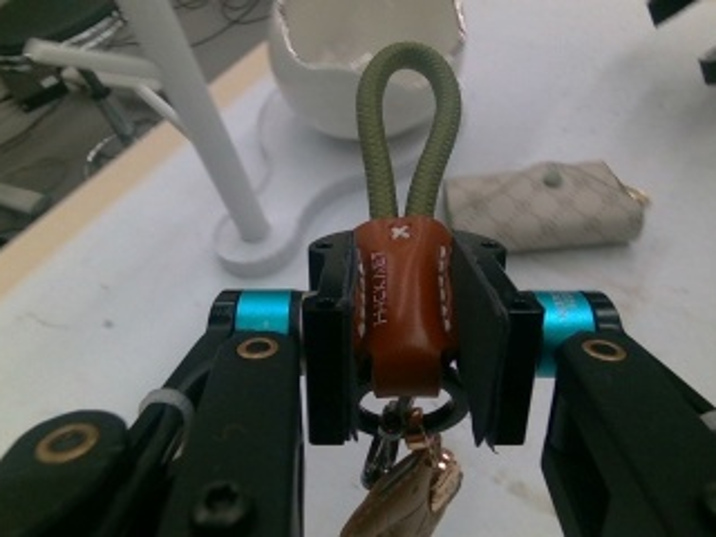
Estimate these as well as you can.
is the brown leather keychain at column 401, row 312 closer than 60mm to the camera
(yes/no)
No.

Is the spot at pixel column 634, row 316 out past 520mm from the camera? (yes/no)
No.

Guess how far the spot at pixel column 92, row 305 is from the lens.
The distance between the lens and the spot at pixel column 92, row 305 is 321mm.

From this vantage point, how far off is the spot at pixel column 421, row 137?
By my estimate, the spot at pixel column 421, row 137 is 357mm from the camera.

the depth at the spot at pixel column 562, row 88?
The camera sees the spot at pixel column 562, row 88 at a depth of 396mm.

closer to camera: the spot at pixel column 88, row 426 or the spot at pixel column 229, row 202?
Between the spot at pixel column 88, row 426 and the spot at pixel column 229, row 202, the one closer to the camera is the spot at pixel column 88, row 426.

Can you tell how far the spot at pixel column 629, row 112 is from the camera?
The estimated depth of the spot at pixel column 629, row 112 from the camera is 365mm.

